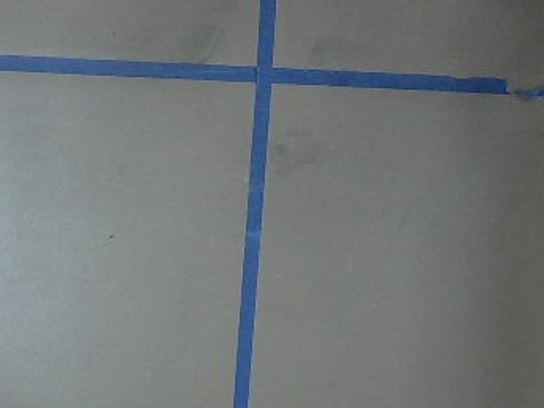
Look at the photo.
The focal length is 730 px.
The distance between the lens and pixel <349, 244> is 19 in.
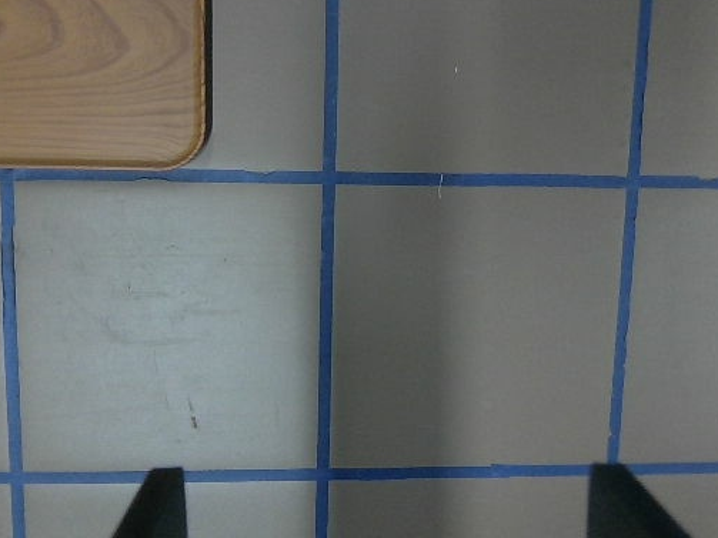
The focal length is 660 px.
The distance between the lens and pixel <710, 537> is 23 in.
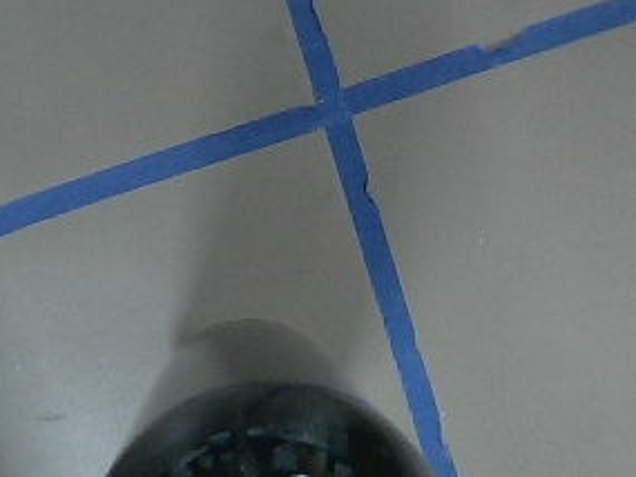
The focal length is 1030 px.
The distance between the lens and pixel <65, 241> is 14 in.
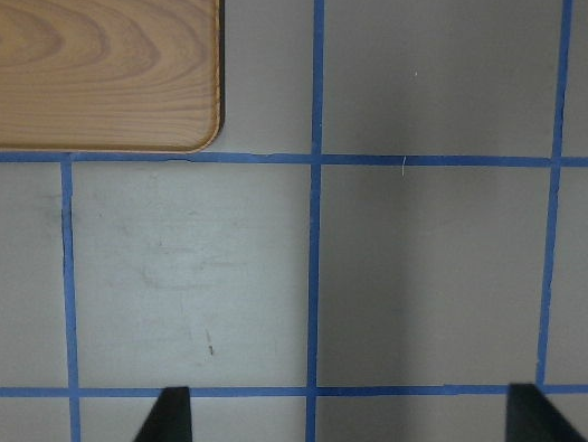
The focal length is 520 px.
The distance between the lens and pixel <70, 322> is 21 in.
